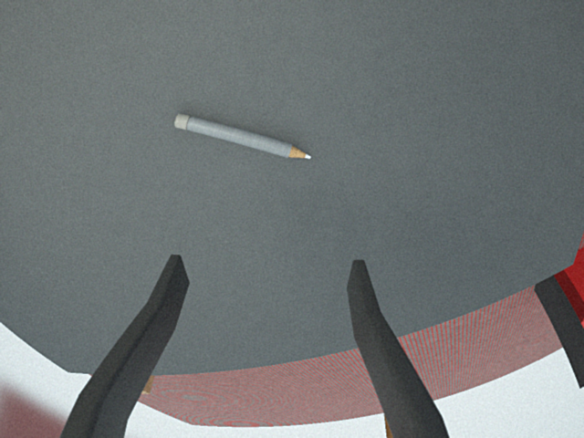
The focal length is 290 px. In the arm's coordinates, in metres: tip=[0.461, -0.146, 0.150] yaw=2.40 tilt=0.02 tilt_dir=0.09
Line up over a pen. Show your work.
Pen: at (238, 136)
Where the gripper would land: (280, 155)
Gap right in the image ≈ -0.029 m
Gap up in the image ≈ 0.020 m
Image right, in the arm's axes = (cos(yaw), sin(yaw)) = (cos(2.40), sin(2.40)) = (-0.737, 0.675)
Image up, in the arm's axes = (-sin(yaw), cos(yaw)) = (-0.675, -0.737)
Move = gap right · image right + gap up · image up = -0.029 · (-0.737, 0.675) + 0.020 · (-0.675, -0.737) = (0.008, -0.034) m
Goal = tip + move = (0.461, -0.146) + (0.008, -0.034) = (0.469, -0.180) m
Distance to move = √(0.008² + (-0.034)²) = 0.035 m
Lined up before the move (within 0.02 m)? 0.035 ≥ 0.02, so no
